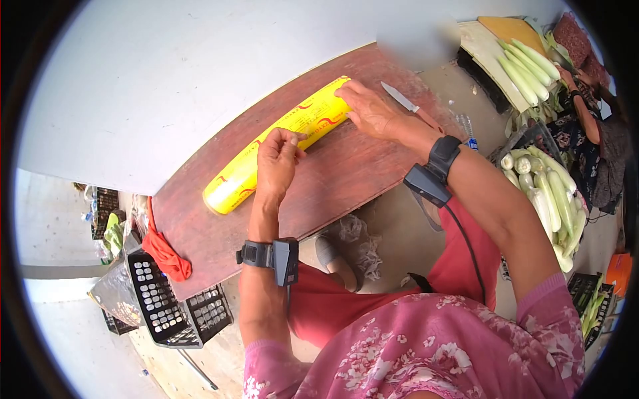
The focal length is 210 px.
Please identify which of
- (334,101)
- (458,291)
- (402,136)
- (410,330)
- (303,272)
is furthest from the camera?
(303,272)

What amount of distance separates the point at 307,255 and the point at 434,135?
602 mm

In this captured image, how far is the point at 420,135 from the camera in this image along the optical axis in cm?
25.6

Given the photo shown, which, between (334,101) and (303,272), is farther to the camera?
(303,272)

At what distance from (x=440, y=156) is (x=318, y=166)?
281 millimetres

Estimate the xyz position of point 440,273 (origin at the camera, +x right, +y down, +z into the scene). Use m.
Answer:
(0.222, 0.134, 0.341)

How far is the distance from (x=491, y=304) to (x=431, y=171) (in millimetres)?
336

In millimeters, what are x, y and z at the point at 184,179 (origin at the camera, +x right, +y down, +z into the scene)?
(-462, -84, 545)

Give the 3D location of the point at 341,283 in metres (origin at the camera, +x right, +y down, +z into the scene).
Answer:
(0.041, 0.224, 0.557)

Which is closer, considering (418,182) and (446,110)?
(418,182)

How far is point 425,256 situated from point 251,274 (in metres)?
0.58

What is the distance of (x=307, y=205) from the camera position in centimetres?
44.6

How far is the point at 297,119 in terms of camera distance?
0.38 metres

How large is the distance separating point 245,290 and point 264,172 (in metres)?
0.18

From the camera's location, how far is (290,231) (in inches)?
17.71

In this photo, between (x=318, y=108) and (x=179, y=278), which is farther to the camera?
(x=179, y=278)

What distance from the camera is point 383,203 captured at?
0.69 metres

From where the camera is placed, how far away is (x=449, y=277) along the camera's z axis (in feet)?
1.04

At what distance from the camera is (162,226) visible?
55.1 cm

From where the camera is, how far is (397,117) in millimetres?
278

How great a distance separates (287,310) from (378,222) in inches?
18.79

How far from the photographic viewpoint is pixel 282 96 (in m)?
0.50

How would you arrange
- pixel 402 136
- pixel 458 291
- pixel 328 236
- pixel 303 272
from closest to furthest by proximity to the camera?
1. pixel 402 136
2. pixel 458 291
3. pixel 303 272
4. pixel 328 236
